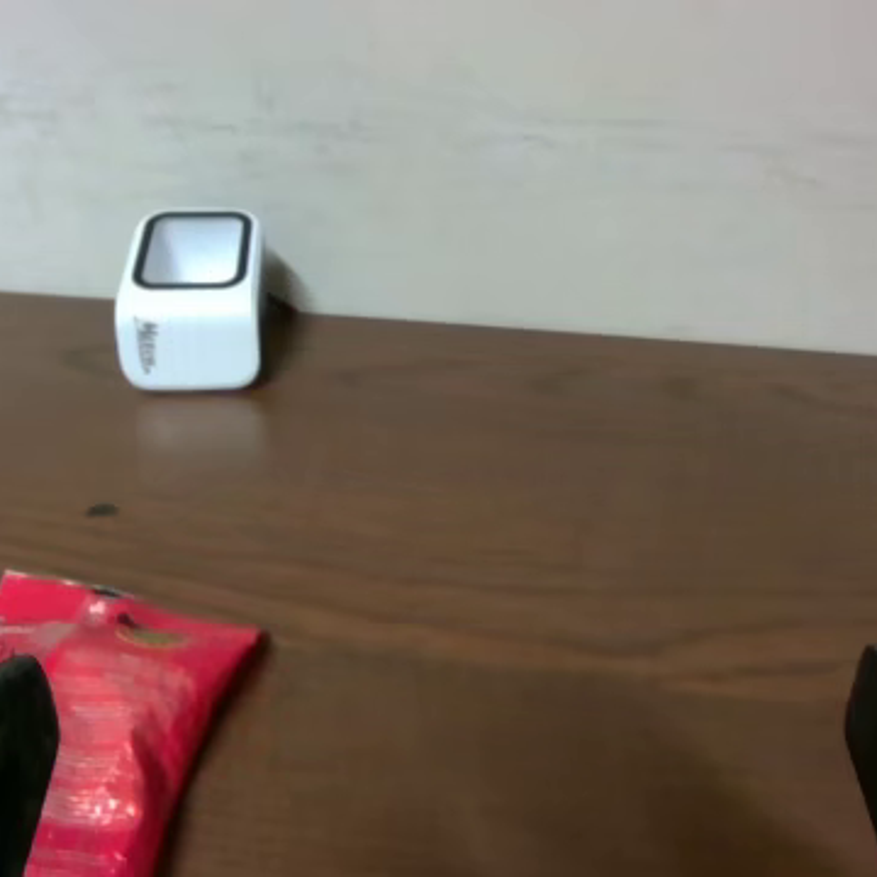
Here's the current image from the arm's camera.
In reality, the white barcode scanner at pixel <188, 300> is 86 mm wide.
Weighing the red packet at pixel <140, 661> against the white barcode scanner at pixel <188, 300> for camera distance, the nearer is the red packet.
